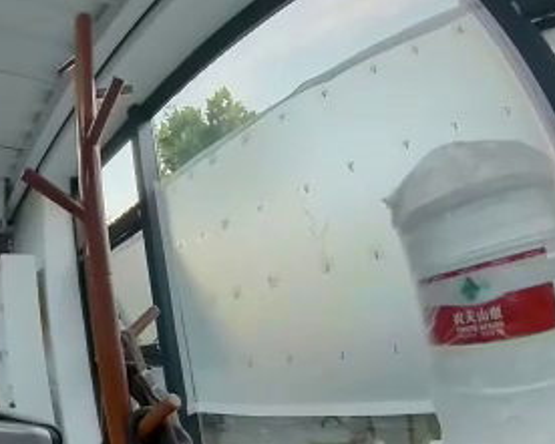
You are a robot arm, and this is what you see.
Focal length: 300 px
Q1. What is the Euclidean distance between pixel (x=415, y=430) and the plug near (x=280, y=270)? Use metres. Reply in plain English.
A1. I can't spot any plug.

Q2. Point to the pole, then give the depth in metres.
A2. (x=103, y=370), 0.271 m

